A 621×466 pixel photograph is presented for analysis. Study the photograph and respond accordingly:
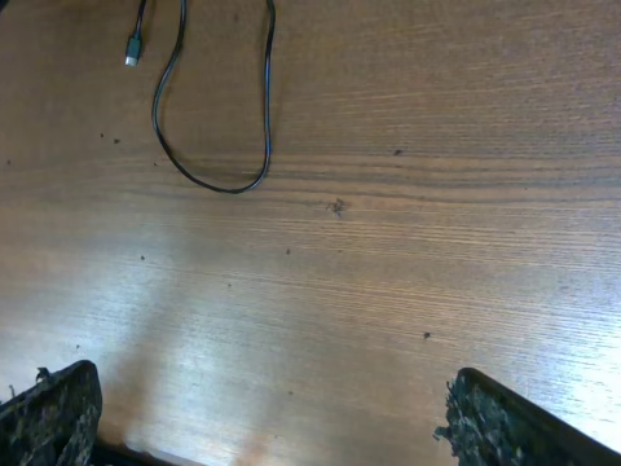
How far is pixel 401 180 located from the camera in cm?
28.9

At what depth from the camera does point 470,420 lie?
0.289ft

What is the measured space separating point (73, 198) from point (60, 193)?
0.71 inches

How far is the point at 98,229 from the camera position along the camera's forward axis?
1.327ft

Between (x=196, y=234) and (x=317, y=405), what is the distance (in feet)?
0.607

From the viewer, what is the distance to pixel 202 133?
33.2cm

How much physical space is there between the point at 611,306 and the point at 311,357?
21.3 centimetres

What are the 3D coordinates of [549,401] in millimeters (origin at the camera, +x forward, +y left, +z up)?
(299, -163, -116)

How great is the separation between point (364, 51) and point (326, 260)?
0.493ft

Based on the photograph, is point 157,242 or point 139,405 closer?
point 157,242

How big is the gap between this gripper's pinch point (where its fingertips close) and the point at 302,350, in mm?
273

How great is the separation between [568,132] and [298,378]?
0.892ft

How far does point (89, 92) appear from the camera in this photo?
0.359 m

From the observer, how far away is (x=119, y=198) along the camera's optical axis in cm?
38.3

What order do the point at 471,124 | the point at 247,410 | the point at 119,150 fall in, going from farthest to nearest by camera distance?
1. the point at 247,410
2. the point at 119,150
3. the point at 471,124

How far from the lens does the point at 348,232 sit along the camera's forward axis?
314 millimetres

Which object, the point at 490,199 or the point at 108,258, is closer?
the point at 490,199

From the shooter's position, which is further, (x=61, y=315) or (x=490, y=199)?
(x=61, y=315)

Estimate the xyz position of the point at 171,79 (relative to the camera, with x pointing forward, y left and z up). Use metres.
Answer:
(0.328, 0.112, 0.123)

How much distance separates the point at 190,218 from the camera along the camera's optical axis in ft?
1.183

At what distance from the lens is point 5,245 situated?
46.6 centimetres

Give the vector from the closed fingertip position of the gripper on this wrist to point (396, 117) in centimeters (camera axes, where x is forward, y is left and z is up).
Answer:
(18.4, -6.3, 11.0)

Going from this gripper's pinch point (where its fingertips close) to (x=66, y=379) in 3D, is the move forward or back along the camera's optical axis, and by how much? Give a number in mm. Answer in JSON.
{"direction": "back", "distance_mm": 17}

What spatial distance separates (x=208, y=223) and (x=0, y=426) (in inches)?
11.82

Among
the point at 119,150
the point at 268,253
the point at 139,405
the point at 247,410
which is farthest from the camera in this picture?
the point at 139,405

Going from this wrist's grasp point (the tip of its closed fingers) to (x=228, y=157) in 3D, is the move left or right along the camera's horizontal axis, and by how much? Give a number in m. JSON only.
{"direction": "left", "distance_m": 0.058}

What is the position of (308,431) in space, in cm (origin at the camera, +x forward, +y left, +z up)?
(38.4, 0.2, -18.2)
